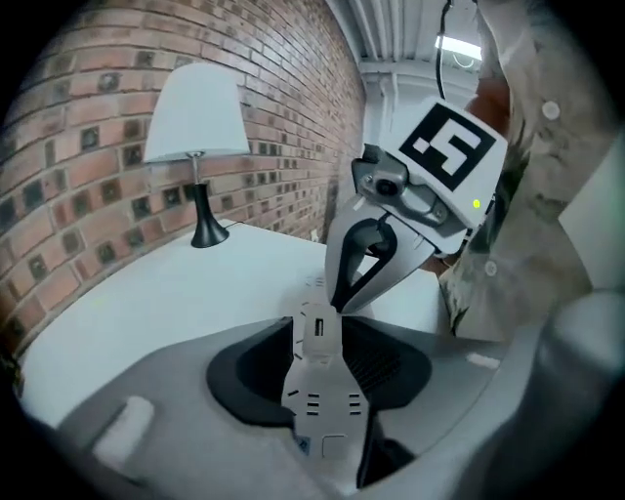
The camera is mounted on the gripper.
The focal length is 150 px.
Next: the point at column 261, row 185 or the table lamp located at column 196, row 147, which is closer to the camera?

table lamp located at column 196, row 147

Depth estimate for the point located at column 317, row 376, please. Use millimeters. Leave out the unit.

104

Is the point at column 368, row 277 nearer to the point the photo was taken from than the point at column 360, row 254?

yes

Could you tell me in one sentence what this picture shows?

A fisheye view shows a white table with a lamp beside a brick wall, a grey and black gripper device bearing a black-and-white square marker, and someone in patterned clothing on the right.

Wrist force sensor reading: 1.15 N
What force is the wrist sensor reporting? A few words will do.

1.15 N

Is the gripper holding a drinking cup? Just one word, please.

No

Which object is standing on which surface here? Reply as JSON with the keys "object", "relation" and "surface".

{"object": "lamp", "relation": "on", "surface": "white table"}

